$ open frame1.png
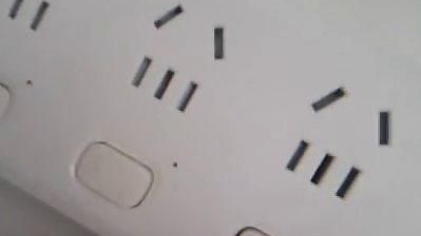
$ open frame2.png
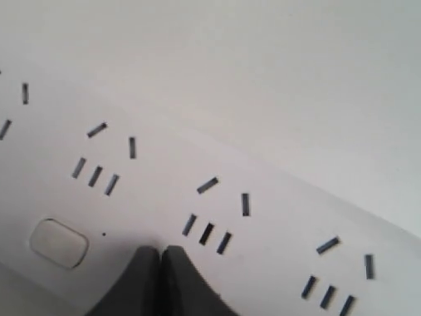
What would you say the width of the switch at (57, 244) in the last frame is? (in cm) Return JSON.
{"answer_cm": 1.2}
